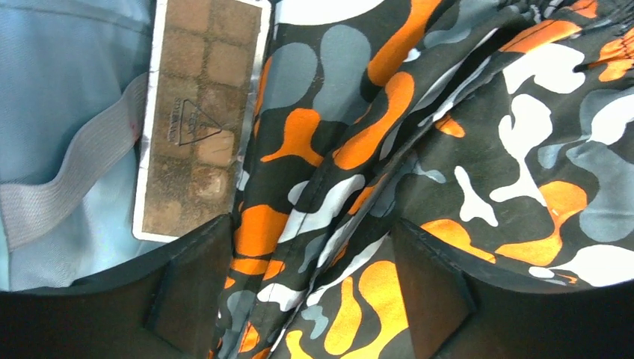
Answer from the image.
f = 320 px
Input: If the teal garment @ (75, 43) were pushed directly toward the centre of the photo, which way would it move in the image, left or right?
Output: right
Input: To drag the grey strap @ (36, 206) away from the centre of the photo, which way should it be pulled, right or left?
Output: left
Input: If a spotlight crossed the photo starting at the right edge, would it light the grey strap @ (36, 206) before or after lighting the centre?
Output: after
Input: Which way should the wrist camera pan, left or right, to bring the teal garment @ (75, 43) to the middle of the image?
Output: left
